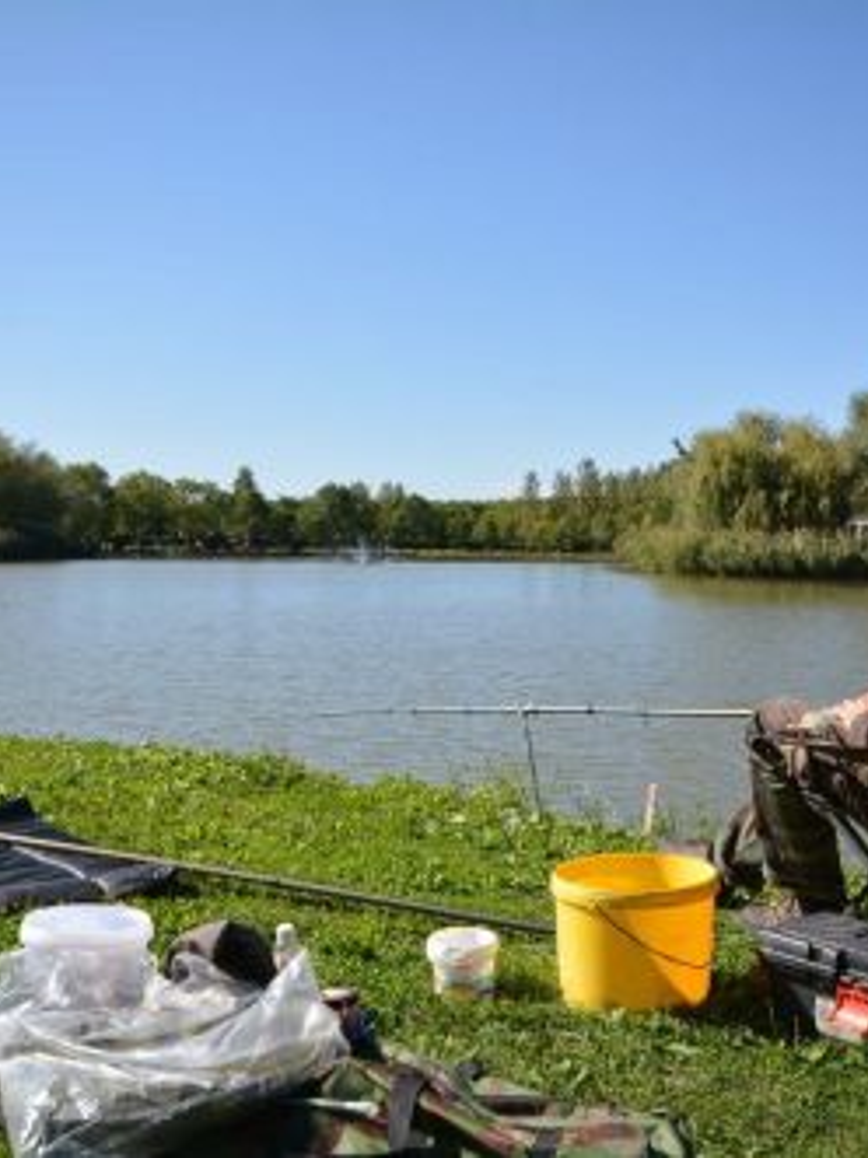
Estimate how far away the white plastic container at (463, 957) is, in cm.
366.8
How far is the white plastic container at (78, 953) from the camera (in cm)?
311.1
